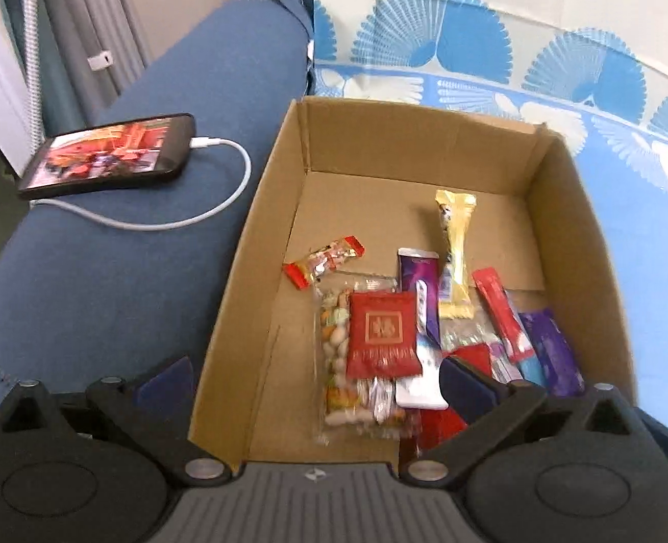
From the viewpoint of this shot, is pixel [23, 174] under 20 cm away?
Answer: No.
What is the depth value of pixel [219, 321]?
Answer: The camera is 21.8 cm from pixel [219, 321].
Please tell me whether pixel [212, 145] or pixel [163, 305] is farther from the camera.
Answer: That would be pixel [212, 145].
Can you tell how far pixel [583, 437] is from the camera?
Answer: About 6.2 cm.
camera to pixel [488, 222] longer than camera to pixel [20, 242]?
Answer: Yes.
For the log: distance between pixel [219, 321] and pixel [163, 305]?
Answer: Somewhere around 4.3 cm.
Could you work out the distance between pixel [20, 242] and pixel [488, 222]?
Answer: Around 43.8 cm, point to point.
